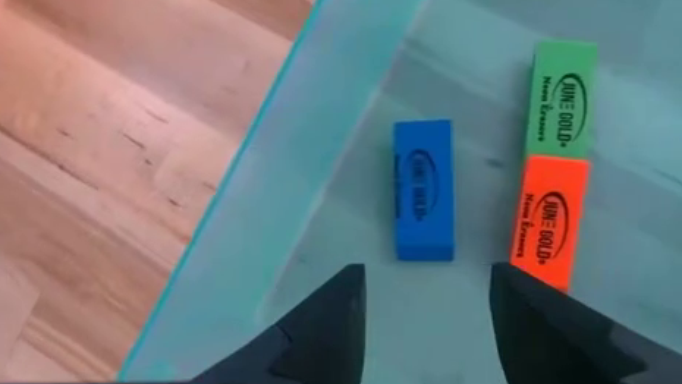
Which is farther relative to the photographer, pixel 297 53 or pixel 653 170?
pixel 297 53

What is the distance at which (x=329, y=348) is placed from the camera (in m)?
0.067

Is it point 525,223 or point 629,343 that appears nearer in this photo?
point 629,343

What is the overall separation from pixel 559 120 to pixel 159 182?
15.4 cm

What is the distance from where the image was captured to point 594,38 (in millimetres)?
161

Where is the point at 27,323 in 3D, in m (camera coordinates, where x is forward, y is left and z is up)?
(0.211, 0.130, -0.055)

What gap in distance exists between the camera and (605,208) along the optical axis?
15.9 centimetres

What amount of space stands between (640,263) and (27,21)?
26.1 centimetres

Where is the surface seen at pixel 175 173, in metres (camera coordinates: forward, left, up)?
(0.197, 0.065, 0.007)

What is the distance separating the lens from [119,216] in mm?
202

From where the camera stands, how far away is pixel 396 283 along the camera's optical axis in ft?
0.575

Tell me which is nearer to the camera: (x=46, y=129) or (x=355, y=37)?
(x=355, y=37)

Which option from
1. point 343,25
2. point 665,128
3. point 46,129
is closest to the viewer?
point 665,128

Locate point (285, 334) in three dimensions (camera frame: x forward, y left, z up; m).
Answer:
(0.071, 0.008, -0.021)

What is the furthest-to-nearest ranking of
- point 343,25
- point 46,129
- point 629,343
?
point 46,129, point 343,25, point 629,343

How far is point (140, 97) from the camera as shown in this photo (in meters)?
0.201

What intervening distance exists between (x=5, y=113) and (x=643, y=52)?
0.254m

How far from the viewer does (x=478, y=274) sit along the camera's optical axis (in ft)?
0.553

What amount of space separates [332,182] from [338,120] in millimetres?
23

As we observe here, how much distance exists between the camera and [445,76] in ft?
0.568

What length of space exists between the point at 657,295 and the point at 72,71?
0.796 ft

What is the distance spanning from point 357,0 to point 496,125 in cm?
7.0

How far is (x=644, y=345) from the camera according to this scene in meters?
0.064
